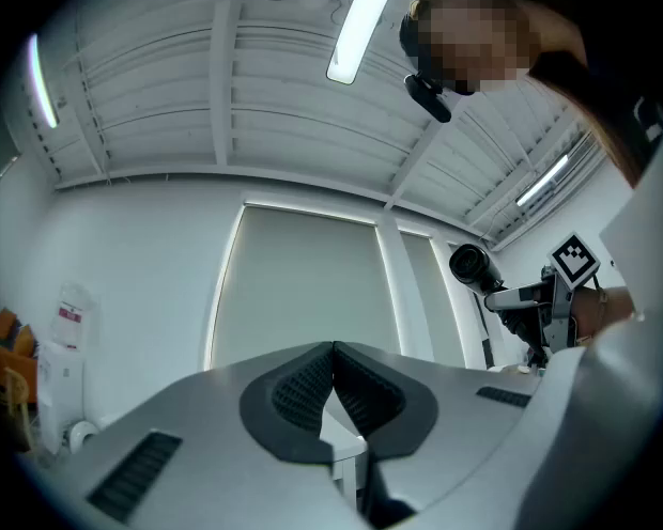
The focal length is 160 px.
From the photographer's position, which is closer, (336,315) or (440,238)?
(336,315)

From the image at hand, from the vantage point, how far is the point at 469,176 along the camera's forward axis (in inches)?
73.94

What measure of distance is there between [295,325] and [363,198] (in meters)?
1.845

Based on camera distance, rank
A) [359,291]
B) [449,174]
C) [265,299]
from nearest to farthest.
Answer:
1. [265,299]
2. [359,291]
3. [449,174]

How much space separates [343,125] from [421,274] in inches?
83.00

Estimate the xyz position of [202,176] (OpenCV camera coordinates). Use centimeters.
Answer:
(-164.5, -112.5, 159.0)

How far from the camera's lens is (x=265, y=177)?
1826 mm

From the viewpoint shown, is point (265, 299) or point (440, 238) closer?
point (265, 299)

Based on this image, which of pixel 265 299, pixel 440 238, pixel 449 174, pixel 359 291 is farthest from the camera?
pixel 440 238

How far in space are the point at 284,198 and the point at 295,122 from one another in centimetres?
84.7

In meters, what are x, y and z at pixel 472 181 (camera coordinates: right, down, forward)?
(2.270, -1.364, 1.934)

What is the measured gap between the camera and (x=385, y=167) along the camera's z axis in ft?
6.097

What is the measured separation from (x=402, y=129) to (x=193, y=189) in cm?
252.7

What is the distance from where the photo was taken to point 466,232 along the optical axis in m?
2.820

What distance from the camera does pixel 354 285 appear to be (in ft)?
5.477

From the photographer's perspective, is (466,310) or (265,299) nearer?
(265,299)

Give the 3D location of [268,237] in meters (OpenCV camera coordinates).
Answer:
(-0.669, -0.292, 1.652)

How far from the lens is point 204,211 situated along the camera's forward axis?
1.396 meters

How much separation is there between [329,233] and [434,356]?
1941mm

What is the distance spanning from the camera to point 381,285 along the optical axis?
1.771 metres

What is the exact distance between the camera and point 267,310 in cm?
130.4

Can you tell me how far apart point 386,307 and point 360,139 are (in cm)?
190.6

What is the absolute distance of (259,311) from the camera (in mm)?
1278
